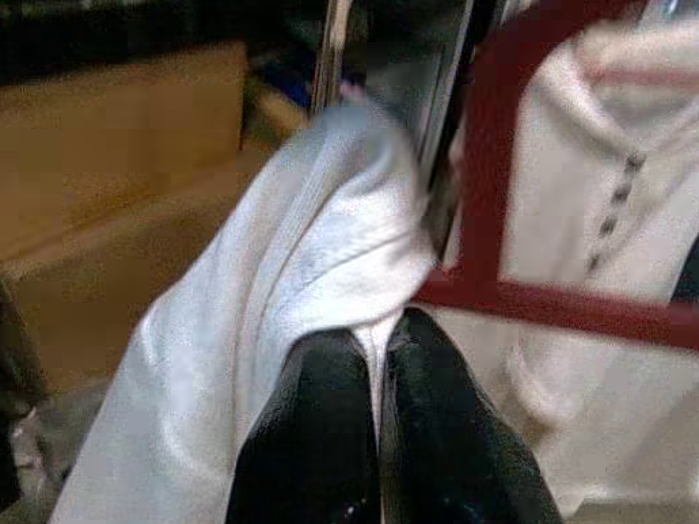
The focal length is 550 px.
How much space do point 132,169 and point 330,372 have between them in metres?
0.82

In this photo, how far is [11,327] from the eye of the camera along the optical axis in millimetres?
748

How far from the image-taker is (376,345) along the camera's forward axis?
0.08 metres

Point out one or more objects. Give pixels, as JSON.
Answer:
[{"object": "red hanger bar", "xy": [595, 311]}]

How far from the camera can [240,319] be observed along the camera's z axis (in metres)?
0.11

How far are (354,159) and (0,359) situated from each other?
0.98m

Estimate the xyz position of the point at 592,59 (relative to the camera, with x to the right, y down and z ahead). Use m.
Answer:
(0.157, -0.132, 0.367)

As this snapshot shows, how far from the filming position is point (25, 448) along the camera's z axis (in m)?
0.85

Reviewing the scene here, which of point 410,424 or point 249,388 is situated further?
point 249,388

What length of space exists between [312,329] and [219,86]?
84.9cm

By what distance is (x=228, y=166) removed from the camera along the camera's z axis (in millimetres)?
932

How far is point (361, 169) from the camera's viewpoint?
101 millimetres

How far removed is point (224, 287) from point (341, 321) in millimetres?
34

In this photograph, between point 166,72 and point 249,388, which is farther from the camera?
point 166,72

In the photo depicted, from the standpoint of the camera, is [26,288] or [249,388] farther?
[26,288]

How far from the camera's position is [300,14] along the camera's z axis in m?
0.88

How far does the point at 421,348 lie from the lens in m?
0.08

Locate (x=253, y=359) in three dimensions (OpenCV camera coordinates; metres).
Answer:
(-0.018, 0.018, 0.102)
